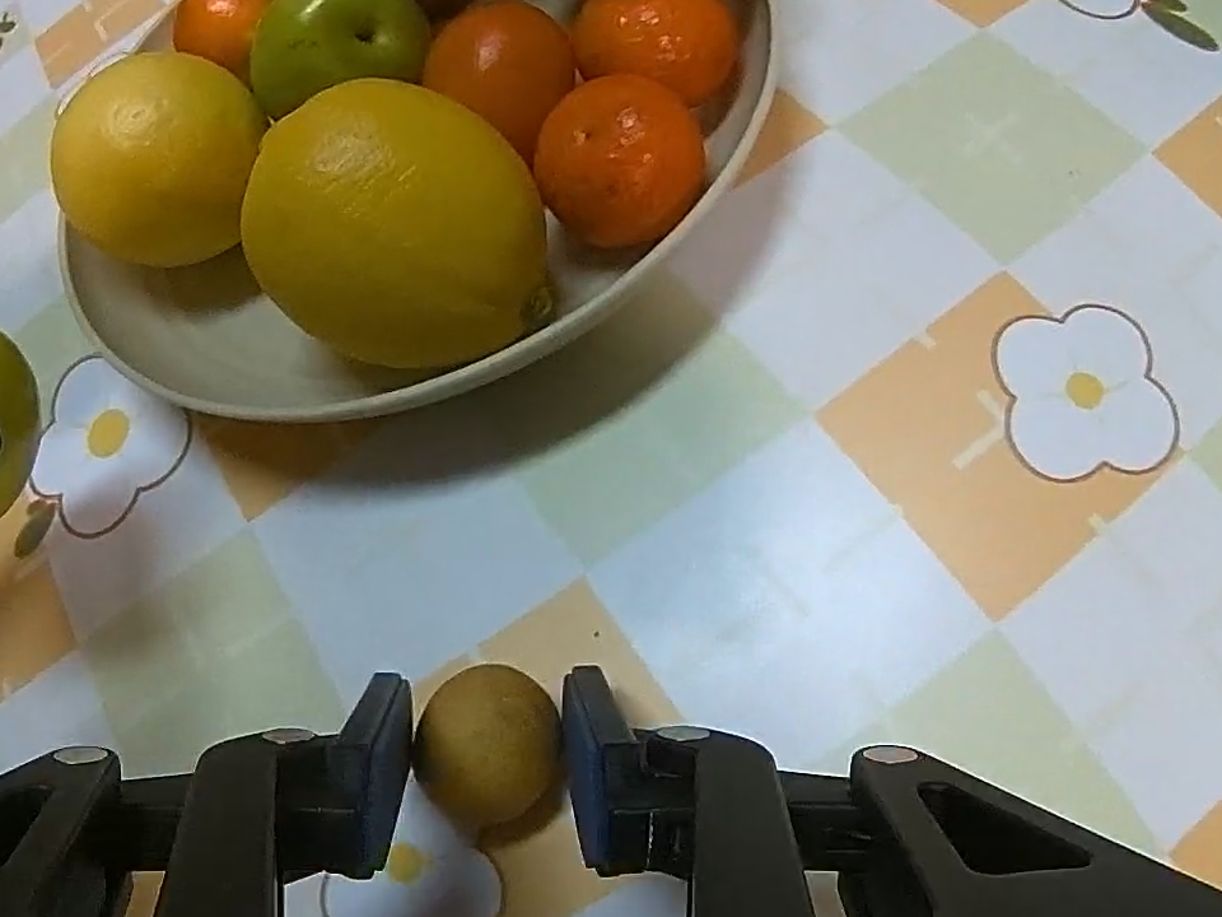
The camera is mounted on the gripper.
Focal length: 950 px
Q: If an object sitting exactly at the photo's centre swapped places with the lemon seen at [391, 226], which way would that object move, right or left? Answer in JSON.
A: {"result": "left"}
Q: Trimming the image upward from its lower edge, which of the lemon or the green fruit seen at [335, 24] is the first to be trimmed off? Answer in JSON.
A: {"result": "the lemon"}
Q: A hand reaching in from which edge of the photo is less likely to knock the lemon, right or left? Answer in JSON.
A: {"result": "right"}
